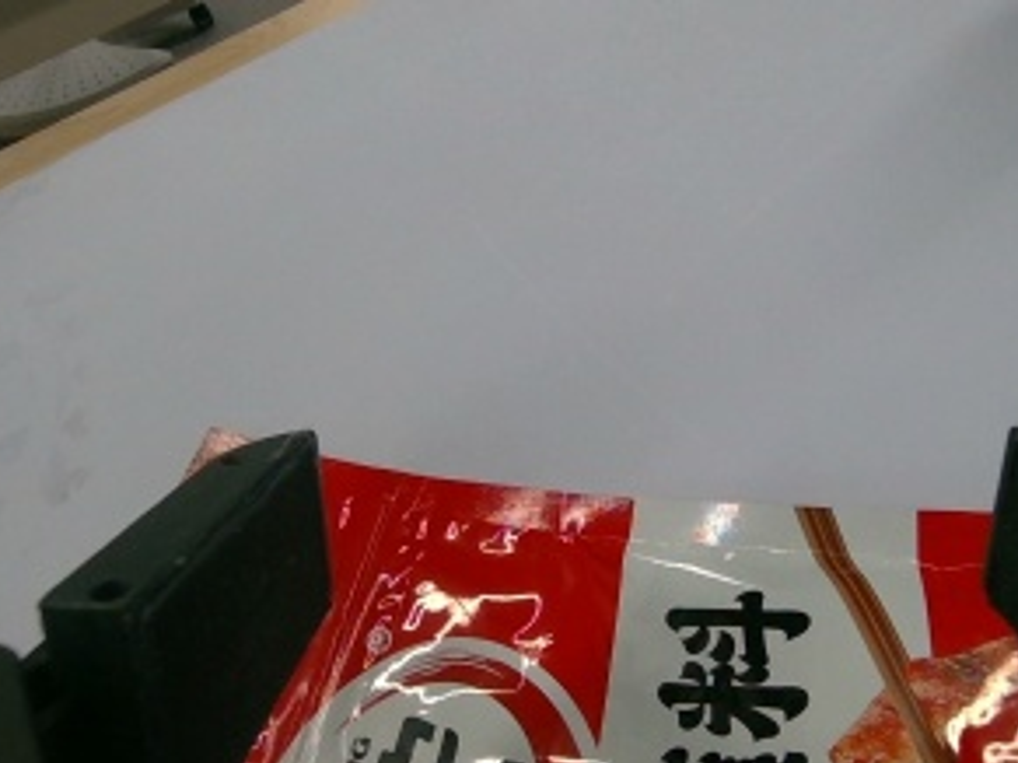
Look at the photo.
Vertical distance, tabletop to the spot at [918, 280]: 0.0 centimeters
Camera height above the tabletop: 15.1 centimeters
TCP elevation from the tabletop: 5.6 centimeters
